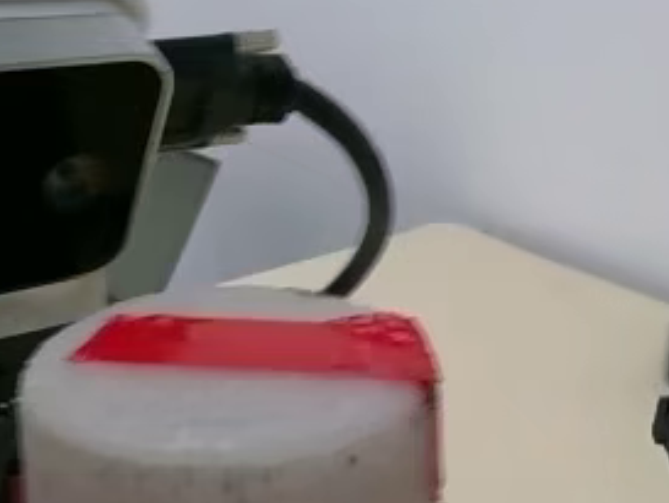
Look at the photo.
- What's the camera depth reading for the spot at (604,273) in inches? Use a full sentence.
- The spot at (604,273) has a depth from the camera of 31.7 in.
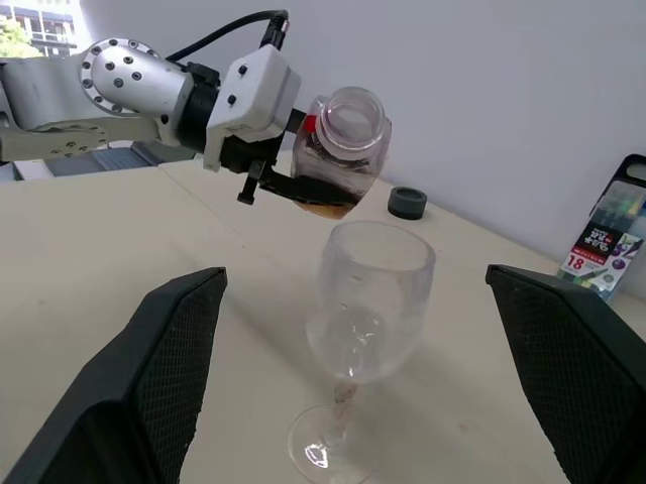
- What's the camera depth reading for the spot at (590,278) in inches? Use a full sentence.
- The spot at (590,278) has a depth from the camera of 19.7 in.
